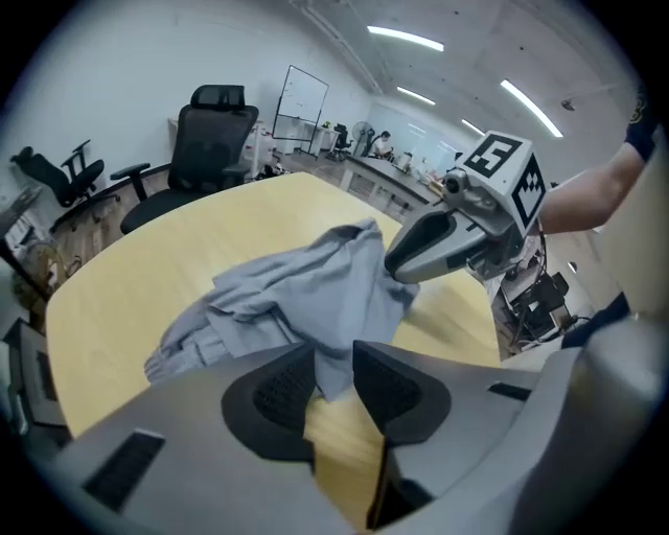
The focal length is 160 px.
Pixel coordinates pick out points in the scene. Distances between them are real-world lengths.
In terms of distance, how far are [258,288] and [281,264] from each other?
4.0cm

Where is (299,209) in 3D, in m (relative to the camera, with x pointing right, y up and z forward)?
(-0.062, 0.098, 0.280)

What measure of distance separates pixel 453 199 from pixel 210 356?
290 mm

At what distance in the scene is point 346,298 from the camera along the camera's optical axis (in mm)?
166

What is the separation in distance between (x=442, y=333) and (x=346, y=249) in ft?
0.613

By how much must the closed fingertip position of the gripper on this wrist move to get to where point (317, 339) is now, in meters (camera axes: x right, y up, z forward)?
(-0.023, -0.015, 0.024)

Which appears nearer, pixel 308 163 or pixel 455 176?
pixel 455 176

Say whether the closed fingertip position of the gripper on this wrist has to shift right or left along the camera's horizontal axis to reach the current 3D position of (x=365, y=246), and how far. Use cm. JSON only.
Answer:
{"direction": "right", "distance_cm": 3.7}

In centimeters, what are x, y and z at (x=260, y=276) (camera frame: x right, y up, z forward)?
(-7.5, -1.4, 15.6)

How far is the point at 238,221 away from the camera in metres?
0.212

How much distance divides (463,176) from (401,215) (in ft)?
10.479

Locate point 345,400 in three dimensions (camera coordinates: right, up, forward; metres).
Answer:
(0.010, -0.120, 0.112)

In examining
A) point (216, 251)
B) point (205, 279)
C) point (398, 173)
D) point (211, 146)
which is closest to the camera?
point (205, 279)

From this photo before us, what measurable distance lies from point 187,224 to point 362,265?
0.824 ft

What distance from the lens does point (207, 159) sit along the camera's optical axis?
0.700m

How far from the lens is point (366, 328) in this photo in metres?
0.156

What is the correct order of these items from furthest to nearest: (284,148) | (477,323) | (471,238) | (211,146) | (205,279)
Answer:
(284,148)
(211,146)
(477,323)
(205,279)
(471,238)

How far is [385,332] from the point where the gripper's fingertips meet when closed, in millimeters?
77

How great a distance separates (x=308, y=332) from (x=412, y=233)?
168 mm

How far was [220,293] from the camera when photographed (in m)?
0.131

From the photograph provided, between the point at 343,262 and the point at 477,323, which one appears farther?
the point at 477,323

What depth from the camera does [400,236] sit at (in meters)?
0.196

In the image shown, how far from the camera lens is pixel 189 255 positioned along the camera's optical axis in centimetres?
15.0

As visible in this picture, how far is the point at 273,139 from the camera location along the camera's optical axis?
2450 millimetres

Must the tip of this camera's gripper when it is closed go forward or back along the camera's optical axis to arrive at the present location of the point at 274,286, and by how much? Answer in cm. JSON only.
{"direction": "forward", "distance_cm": 3.8}

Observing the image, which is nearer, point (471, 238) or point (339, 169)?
point (471, 238)

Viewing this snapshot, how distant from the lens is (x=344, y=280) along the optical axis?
18.0cm
